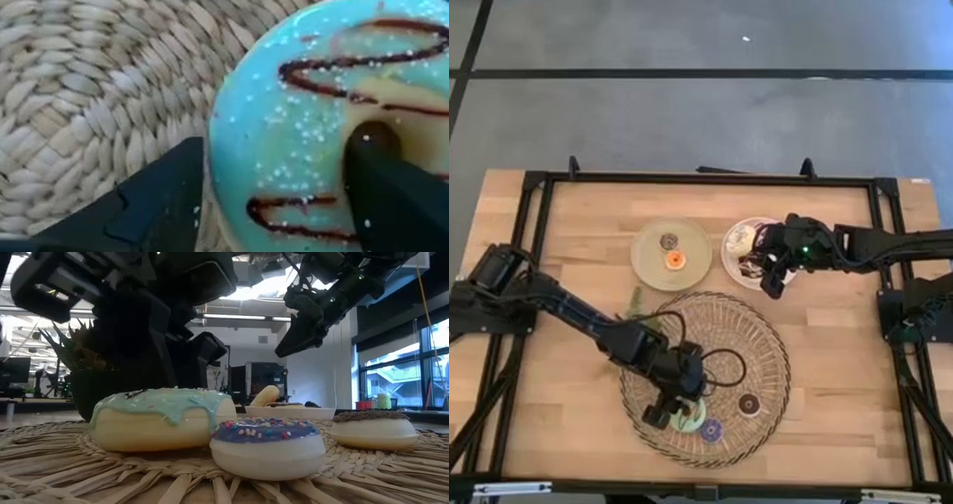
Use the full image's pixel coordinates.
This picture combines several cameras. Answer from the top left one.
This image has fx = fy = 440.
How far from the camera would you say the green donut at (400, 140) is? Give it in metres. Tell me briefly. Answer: Close to 0.102 metres.
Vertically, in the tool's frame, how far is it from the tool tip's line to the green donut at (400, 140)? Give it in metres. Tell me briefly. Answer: It's 0.008 metres up.
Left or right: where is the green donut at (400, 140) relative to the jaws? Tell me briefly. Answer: It's right for the green donut at (400, 140).
